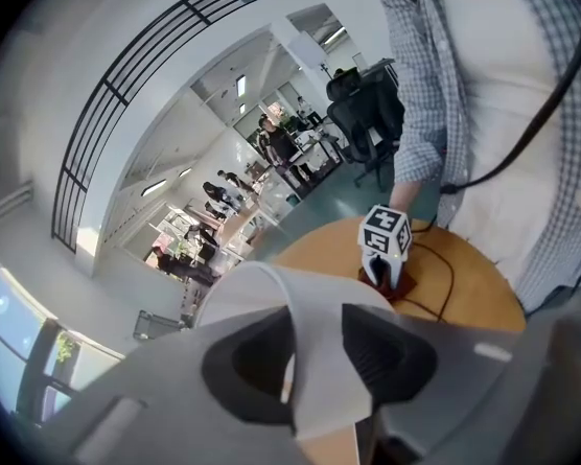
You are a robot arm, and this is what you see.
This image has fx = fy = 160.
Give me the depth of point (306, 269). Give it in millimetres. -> Estimated at 607 millimetres.
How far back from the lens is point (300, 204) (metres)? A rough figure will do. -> I'd estimate 2.56 metres.
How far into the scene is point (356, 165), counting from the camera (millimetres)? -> 2014 millimetres, roughly.
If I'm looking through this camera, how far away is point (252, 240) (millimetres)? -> That's 3019 millimetres.
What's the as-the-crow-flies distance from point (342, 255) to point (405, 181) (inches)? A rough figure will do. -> Estimated: 13 inches.
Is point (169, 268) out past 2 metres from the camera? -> yes
